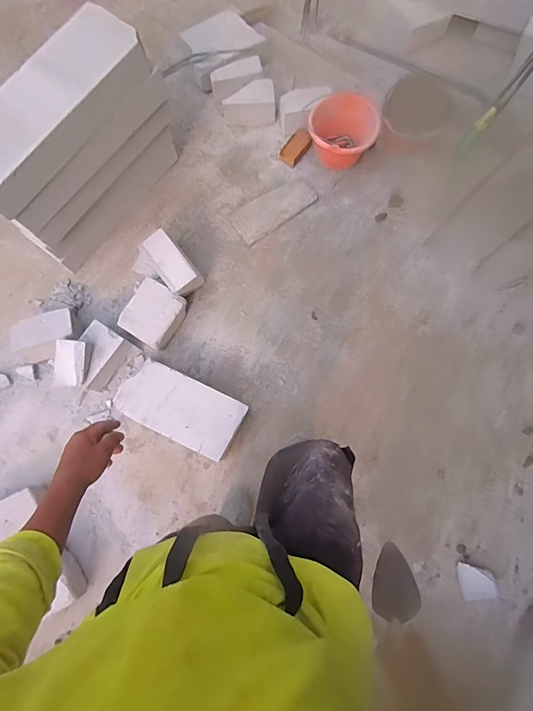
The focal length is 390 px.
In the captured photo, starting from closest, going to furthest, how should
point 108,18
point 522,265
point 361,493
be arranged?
point 108,18 < point 361,493 < point 522,265

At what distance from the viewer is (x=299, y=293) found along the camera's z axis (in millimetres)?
1468

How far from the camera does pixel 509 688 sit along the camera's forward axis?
1.127 m

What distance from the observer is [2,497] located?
128.0cm

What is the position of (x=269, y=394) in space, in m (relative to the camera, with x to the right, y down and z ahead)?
(0.010, 0.141, 1.386)

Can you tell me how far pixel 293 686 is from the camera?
262mm

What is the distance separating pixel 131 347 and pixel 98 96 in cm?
74.5

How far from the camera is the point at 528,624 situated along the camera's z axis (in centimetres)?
119.7

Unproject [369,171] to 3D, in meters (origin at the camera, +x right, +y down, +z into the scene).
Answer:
(0.420, -0.749, 1.579)

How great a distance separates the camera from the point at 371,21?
175.6 cm

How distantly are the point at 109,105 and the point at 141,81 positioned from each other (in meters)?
0.131

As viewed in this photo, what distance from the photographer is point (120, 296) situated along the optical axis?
1.463 m

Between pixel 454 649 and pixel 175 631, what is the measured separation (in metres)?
1.385

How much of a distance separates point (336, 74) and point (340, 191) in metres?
0.613

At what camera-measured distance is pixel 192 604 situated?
0.305 m

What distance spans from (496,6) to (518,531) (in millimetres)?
2101

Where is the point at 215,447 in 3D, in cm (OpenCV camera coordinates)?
(-16.3, 29.5, 124.3)

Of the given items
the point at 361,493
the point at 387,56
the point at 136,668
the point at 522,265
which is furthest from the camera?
the point at 387,56

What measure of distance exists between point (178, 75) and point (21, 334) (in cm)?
123.2

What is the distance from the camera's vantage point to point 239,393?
54.31 inches

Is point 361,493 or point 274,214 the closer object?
point 361,493

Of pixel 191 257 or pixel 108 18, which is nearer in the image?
pixel 108 18

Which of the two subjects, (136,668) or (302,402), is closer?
(136,668)
